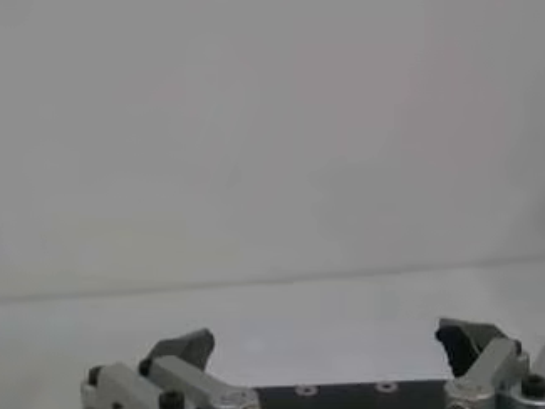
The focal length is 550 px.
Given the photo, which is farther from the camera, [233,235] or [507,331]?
[233,235]

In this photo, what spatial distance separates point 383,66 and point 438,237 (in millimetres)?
186

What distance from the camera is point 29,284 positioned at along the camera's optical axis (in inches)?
25.09

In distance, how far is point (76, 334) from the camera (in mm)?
538

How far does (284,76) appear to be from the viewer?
0.54 metres

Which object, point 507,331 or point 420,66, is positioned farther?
point 420,66

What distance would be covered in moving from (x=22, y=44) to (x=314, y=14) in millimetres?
291

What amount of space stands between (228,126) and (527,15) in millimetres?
301

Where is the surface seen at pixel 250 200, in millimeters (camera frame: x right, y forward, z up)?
(-22, 585, 4)

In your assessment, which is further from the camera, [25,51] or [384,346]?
[25,51]

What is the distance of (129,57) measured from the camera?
1.814 ft

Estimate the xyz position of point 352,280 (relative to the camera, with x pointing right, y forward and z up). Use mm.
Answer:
(86, 582, -81)

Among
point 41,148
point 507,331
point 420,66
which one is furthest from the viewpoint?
point 41,148

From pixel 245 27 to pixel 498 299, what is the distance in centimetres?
35.0

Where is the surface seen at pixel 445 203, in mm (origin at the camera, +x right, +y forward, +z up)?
(178, 561, 1)

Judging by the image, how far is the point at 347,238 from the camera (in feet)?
1.92

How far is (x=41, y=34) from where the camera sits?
1.820 ft

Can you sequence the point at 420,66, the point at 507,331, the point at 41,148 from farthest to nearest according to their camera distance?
the point at 41,148 → the point at 420,66 → the point at 507,331

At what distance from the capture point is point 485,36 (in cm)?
50.7

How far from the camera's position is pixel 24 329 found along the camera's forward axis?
566mm

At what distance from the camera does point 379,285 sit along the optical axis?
564 millimetres

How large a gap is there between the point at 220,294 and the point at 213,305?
0.03 m

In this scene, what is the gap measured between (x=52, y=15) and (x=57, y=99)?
81 mm
